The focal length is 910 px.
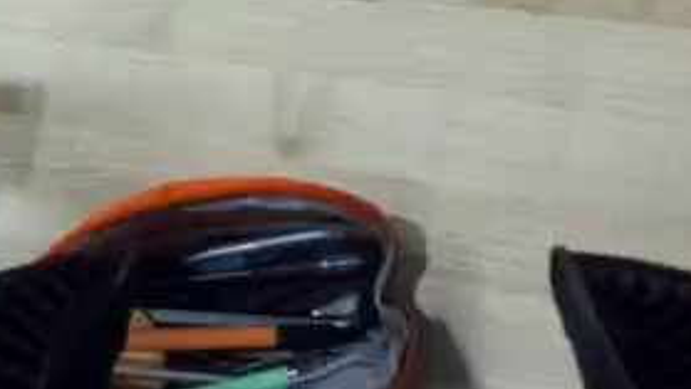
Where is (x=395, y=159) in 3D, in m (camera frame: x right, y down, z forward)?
(0.024, -0.017, 0.447)

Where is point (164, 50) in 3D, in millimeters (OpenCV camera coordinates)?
(-99, -79, 493)

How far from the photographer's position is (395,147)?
449 mm

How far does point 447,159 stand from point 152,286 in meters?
0.15

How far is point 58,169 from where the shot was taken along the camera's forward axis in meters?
0.49

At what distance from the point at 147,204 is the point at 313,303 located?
0.307ft

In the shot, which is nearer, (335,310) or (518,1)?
(335,310)

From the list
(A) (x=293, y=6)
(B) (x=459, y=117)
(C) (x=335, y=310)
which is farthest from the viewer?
(A) (x=293, y=6)

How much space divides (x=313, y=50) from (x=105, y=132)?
123 mm

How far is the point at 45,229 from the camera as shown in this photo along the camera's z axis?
48.8 centimetres

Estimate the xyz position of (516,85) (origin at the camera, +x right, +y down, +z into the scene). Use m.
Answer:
(0.083, -0.053, 0.439)

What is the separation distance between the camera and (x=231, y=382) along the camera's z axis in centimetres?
40.5

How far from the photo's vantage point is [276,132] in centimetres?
46.6

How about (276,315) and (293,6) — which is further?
(293,6)

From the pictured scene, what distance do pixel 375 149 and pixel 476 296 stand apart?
8.8 cm

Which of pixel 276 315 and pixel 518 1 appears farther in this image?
pixel 518 1

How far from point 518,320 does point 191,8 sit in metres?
0.24

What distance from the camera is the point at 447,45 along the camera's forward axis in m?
0.45

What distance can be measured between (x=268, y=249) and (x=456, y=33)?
0.14m

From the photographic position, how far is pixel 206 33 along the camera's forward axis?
48.9 cm

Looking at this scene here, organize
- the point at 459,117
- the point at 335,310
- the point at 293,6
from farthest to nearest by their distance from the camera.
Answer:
1. the point at 293,6
2. the point at 459,117
3. the point at 335,310

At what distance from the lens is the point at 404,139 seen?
1.469 feet

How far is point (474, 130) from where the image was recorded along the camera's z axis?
44.0cm
